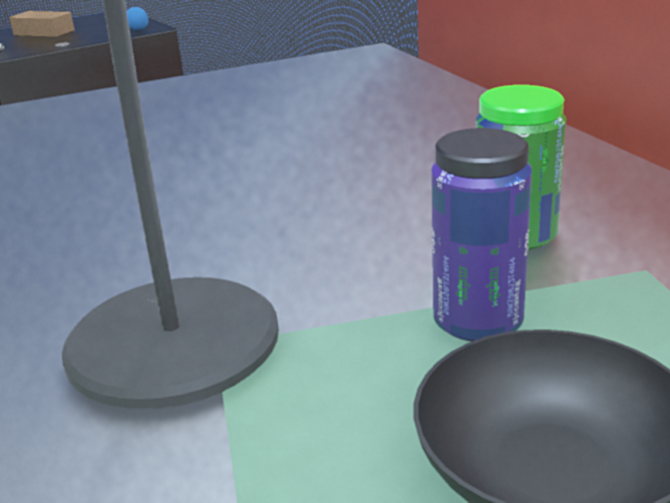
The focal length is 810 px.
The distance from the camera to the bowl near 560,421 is 519 millimeters.
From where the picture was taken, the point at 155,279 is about 603 millimeters away.
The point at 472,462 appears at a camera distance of 490 millimeters.
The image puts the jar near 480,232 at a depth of 562 millimeters.
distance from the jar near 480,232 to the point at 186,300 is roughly 250 millimeters
